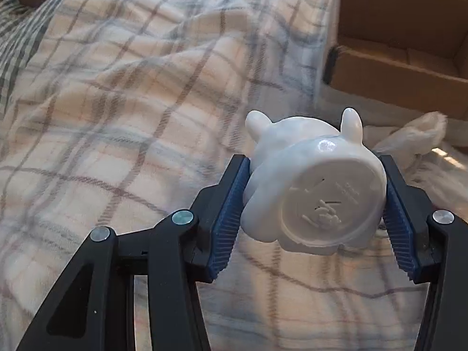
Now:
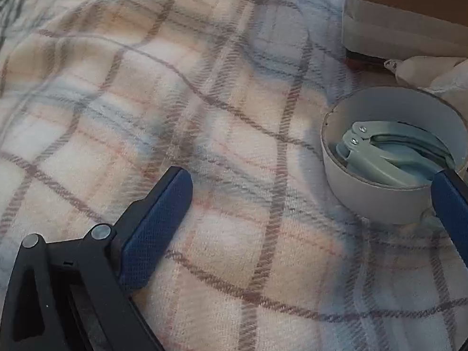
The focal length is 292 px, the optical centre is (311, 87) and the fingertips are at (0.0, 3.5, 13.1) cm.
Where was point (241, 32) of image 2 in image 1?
[245, 104]
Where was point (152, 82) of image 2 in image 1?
[193, 135]
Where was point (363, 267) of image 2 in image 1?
[332, 263]
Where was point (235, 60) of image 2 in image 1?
[243, 124]
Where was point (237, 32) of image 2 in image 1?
[242, 104]
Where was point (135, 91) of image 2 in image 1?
[183, 139]
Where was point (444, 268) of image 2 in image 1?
[386, 269]
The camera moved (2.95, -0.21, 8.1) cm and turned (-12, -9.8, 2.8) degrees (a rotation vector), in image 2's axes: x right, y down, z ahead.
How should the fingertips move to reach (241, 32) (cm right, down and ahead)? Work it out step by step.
Same point in image 1: (245, 104)
Lens distortion: small
Corrected for the turn = (245, 104) rotated by (12, 9.8, -2.8) degrees = (295, 45)
Shift in x = 295 - 241 = 54 px
Pixels from centre = 295 - 311 = -16 px
Depth = (focal length * move right - pixels from centre * move ahead) / shift = (292 * 2.95 - (-16) * 8.1) / 54 = (861.4 - (-129.6)) / 54 = 991 / 54 = 18.4 cm
Right of the camera ~ -4.5 cm
Down from the camera ~ -3.6 cm
Offset = (right, down, depth) - fingertips = (-4.5, -3.6, 18.4) - (0.0, 3.5, 13.1) = (-4.5, -7.1, 5.3) cm
Between the fingers? no
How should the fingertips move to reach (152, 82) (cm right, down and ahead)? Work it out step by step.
Same point in image 1: (193, 135)
Lens distortion: too large to triangulate
Estimated depth ~ 12.8 cm
Right of the camera ~ -7.8 cm
Down from the camera ~ -0.3 cm
Offset = (right, down, depth) - fingertips = (-7.8, -0.3, 12.8) - (0.0, 3.5, 13.1) = (-7.8, -3.8, -0.3) cm
Between the fingers? no
